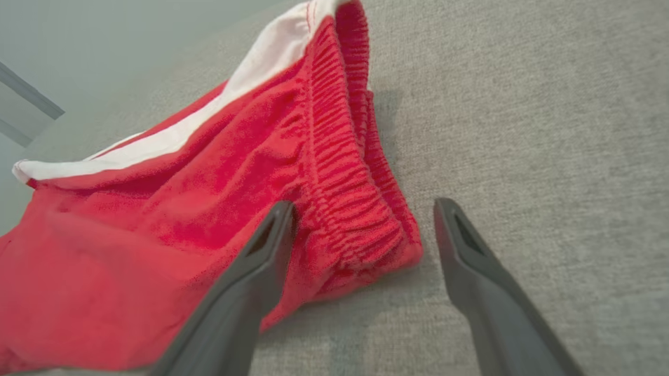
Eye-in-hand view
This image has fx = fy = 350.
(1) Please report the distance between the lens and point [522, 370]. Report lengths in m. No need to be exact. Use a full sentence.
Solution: The z-distance from the camera to point [522, 370] is 0.06 metres.
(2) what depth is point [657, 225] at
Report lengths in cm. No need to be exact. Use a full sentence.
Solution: Point [657, 225] is at a depth of 9 centimetres.
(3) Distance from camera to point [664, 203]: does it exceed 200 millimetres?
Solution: No
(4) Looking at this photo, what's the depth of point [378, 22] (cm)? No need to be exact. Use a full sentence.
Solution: The camera sees point [378, 22] at a depth of 21 centimetres.
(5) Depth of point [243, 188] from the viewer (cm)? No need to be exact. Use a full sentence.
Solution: The depth of point [243, 188] is 13 centimetres.
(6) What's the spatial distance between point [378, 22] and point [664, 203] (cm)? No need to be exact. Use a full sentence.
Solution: The segment joining point [378, 22] and point [664, 203] has a length of 18 centimetres.
